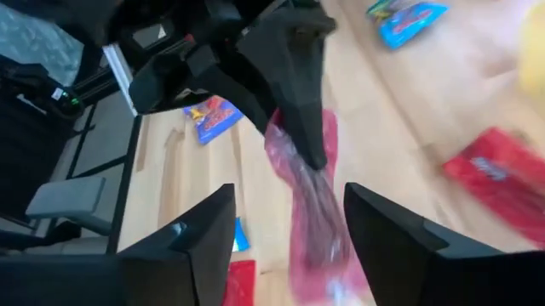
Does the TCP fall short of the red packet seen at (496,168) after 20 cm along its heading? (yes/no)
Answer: No.
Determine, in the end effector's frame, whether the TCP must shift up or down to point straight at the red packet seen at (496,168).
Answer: down
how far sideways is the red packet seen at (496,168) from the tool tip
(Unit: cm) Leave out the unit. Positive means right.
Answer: +17
